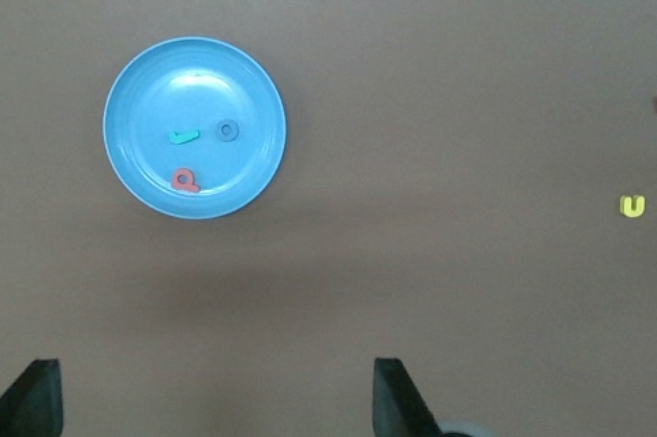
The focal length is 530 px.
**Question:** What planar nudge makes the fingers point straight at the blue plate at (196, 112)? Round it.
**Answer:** left by 5 centimetres and up by 9 centimetres

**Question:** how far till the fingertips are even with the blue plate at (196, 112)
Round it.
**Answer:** 43 centimetres

